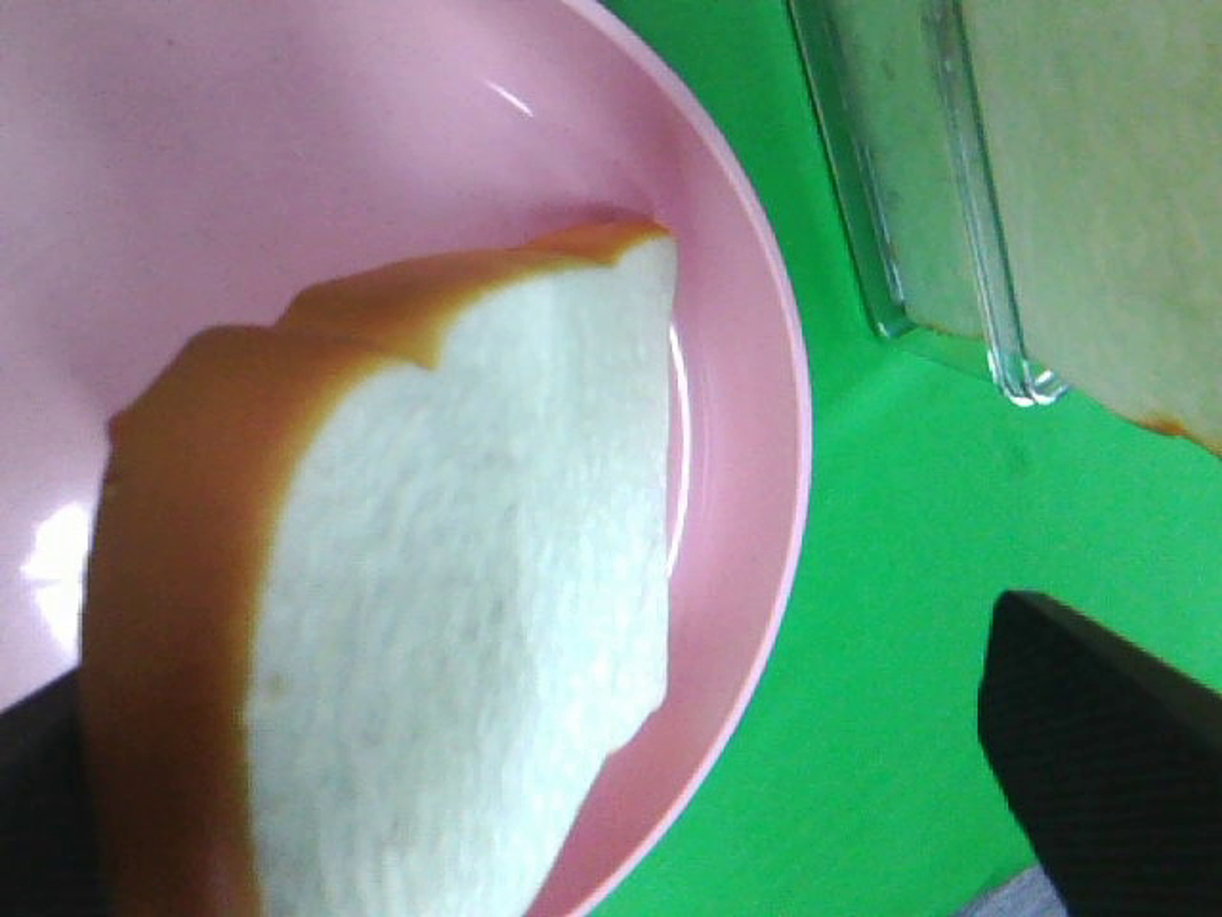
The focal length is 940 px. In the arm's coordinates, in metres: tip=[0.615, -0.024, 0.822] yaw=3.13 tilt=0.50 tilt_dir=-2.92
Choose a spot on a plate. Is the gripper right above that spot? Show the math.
Plate: at (210, 157)
Going straight down, the gripper lands at: (414, 482)
Offset right in the picture ≈ -0.033 m
Offset up in the picture ≈ 0.062 m
Picture right, in the arm's axes = (cos(yaw), sin(yaw)) = (cos(3.13), sin(3.13)) = (-1.000, 0.012)
Picture up, in the arm's axes = (-sin(yaw), cos(yaw)) = (-0.012, -1.000)
Move = offset right × picture right + offset up × picture up = -0.033 × (-1.000, 0.012) + 0.062 × (-0.012, -1.000) = (0.032, -0.062) m
New position = tip + move = (0.615, -0.024) + (0.032, -0.062) = (0.647, -0.086) m
Distance to move = √(0.032² + (-0.062)²) = 0.070 m
Lined up (within 0.02 m)? 0.070 ≥ 0.02, so no
